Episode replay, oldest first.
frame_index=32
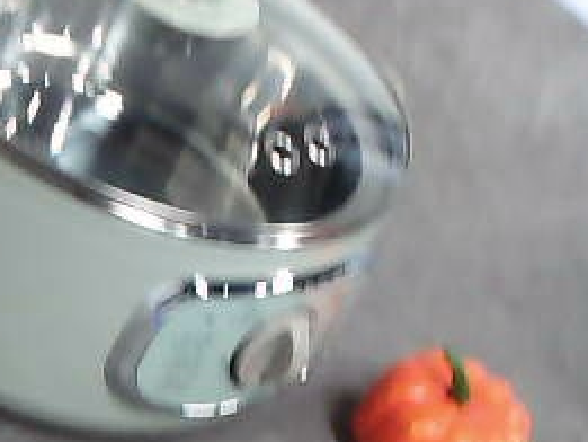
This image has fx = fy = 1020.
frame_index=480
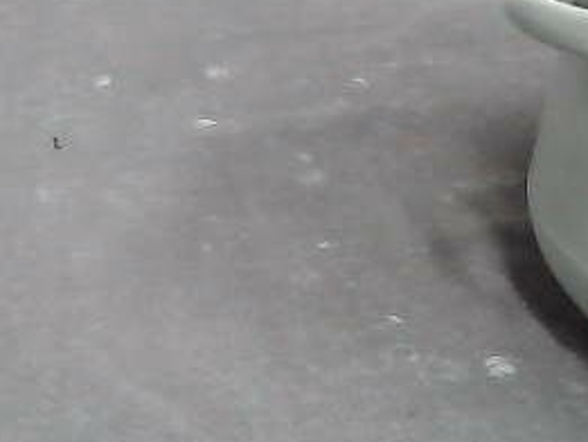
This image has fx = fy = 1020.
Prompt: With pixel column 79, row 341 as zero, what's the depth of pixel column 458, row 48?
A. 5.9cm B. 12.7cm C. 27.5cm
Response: C

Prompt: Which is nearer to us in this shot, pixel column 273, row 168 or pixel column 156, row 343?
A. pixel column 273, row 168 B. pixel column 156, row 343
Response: B

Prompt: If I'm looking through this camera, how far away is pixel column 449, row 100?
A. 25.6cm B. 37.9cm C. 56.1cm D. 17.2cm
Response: C

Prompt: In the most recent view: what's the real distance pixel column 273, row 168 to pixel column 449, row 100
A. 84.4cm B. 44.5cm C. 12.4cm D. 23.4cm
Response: C

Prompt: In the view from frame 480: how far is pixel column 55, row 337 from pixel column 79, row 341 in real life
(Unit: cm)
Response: 1.0cm

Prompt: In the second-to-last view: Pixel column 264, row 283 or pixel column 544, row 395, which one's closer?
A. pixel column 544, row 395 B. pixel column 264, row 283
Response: B

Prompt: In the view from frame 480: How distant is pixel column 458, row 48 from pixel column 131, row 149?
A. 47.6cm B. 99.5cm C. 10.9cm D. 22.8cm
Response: D

